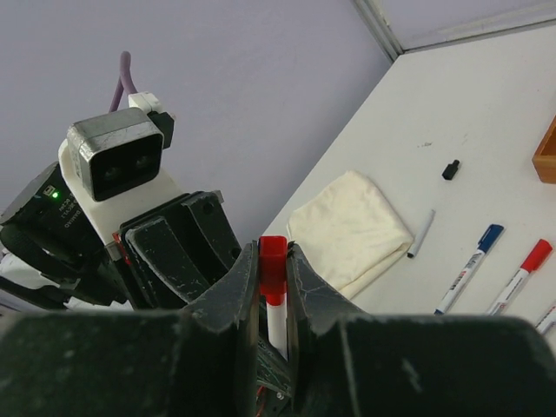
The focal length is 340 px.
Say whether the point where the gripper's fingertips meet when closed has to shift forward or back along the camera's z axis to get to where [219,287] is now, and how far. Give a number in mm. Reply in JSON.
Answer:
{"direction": "back", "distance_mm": 55}

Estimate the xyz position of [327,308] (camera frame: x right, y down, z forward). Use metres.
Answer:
(0.012, 0.023, 0.078)

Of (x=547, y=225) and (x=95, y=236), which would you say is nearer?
(x=95, y=236)

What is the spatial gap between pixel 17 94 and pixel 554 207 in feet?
2.73

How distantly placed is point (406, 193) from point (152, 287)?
0.48 metres

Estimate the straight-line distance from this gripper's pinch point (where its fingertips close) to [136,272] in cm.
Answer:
8.5

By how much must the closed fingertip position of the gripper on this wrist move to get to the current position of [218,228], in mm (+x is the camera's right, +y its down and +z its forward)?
(-34, -6, 52)

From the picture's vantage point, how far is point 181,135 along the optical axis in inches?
28.62

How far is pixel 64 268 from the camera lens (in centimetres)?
26.5

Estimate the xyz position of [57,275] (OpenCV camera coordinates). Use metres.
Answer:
(-0.175, 0.053, 0.267)

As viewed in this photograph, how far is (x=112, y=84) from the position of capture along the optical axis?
0.65 meters

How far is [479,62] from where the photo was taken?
638 millimetres

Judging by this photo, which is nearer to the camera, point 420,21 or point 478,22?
point 478,22

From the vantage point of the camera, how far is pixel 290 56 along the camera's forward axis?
78.5 cm

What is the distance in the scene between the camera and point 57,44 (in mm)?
595

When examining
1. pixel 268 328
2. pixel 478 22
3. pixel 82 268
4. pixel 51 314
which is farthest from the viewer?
pixel 478 22

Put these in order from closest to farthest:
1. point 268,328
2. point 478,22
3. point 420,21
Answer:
point 268,328, point 478,22, point 420,21

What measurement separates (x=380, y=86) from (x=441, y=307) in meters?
0.60

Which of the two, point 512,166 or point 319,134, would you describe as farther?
point 319,134

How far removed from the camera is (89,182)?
0.17 m

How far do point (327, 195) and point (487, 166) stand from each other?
0.28 m

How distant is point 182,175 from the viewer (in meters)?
0.75

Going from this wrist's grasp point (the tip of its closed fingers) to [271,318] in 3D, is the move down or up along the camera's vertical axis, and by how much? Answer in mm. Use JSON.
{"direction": "down", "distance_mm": 35}

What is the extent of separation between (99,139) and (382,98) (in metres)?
0.75

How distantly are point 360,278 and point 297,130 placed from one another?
451 millimetres

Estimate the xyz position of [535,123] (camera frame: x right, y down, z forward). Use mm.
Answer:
(369, -123, 481)

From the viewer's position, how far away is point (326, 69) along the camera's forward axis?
834 millimetres
